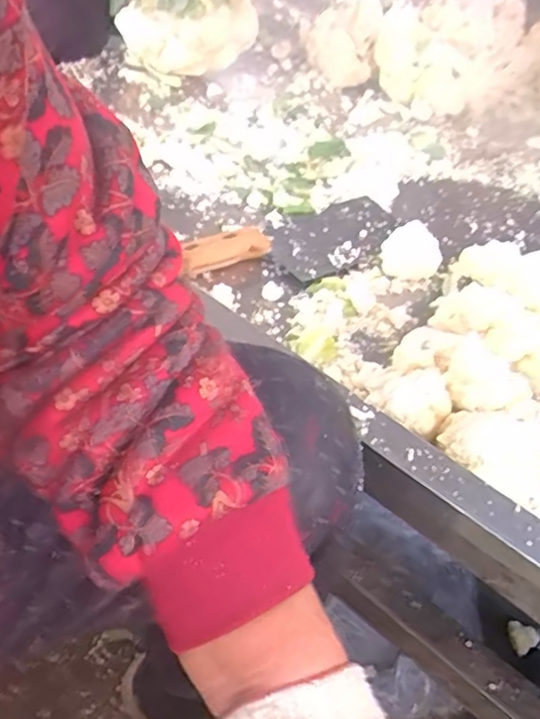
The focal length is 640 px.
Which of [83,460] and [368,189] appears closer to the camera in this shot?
[83,460]

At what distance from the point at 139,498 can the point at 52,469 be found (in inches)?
2.22

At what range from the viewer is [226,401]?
0.988 feet

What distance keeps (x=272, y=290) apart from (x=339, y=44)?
57.4 centimetres

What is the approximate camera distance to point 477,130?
92.8 centimetres

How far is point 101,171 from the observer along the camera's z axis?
272mm

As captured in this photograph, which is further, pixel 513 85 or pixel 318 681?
pixel 513 85

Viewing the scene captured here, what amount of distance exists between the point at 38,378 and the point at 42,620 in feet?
0.547

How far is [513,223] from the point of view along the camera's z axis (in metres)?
0.787

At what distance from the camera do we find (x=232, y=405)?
0.301 meters

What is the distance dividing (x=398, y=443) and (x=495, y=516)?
73 mm

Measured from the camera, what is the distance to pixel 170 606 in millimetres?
281

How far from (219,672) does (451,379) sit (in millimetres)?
306

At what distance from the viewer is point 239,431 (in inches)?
11.74

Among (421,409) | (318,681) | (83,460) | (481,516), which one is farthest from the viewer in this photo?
(421,409)

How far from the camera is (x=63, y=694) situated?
0.700 meters

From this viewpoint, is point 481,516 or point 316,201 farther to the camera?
point 316,201

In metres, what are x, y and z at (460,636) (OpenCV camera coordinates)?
(0.164, 0.239, 0.558)

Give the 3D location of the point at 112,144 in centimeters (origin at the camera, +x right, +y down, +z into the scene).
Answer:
(-6.9, -9.4, 27.8)

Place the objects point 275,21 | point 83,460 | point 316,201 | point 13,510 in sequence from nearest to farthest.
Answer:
1. point 83,460
2. point 13,510
3. point 316,201
4. point 275,21

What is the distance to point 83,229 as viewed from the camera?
259mm

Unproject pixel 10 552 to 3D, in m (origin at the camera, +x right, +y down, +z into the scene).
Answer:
(-0.144, 0.107, 0.352)

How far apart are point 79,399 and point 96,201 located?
0.284 ft
